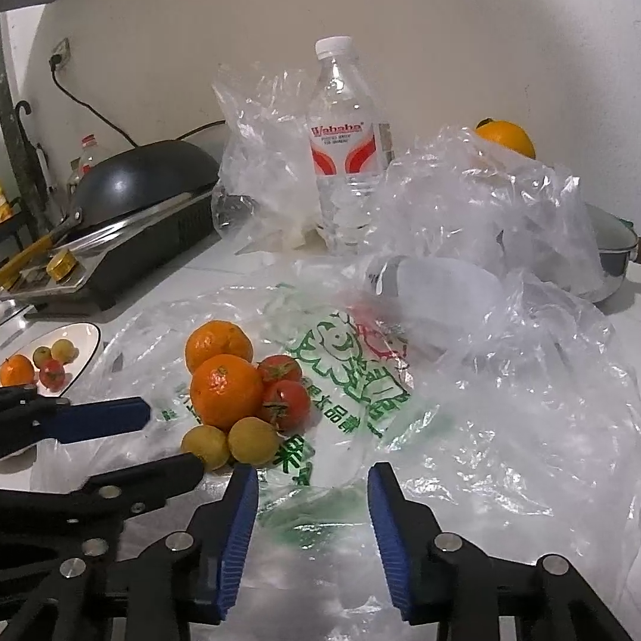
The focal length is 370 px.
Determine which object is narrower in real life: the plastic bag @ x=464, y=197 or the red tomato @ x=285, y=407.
the red tomato
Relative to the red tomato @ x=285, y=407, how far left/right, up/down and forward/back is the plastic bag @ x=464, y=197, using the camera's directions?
right by 3.9 inches, then up by 4.6 inches, then back by 0.6 inches
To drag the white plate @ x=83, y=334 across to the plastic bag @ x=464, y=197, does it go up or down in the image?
up
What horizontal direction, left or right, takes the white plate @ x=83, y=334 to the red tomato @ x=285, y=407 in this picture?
right
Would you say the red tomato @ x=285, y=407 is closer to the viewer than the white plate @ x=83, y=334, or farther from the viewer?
closer
